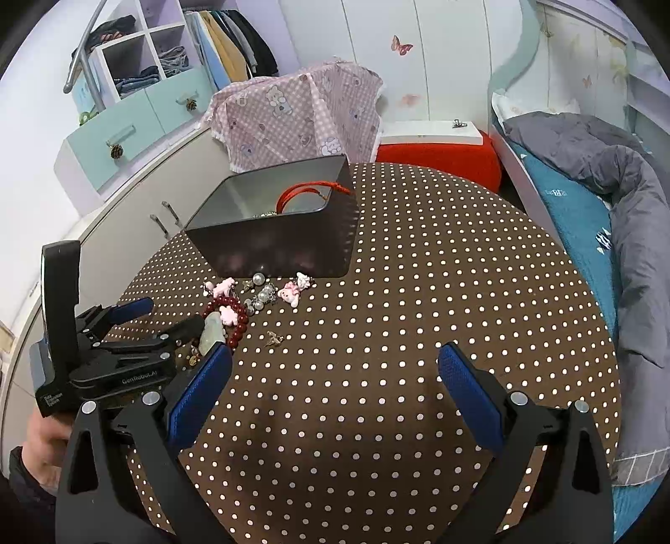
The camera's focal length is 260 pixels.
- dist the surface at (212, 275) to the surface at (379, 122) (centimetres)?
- About 129 centimetres
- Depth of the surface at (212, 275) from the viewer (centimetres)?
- About 26 centimetres
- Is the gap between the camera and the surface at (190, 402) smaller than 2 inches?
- No
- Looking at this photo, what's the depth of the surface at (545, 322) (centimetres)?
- About 14 centimetres
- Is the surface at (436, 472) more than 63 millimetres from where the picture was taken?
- Yes
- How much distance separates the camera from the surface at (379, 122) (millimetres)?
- About 1195 millimetres
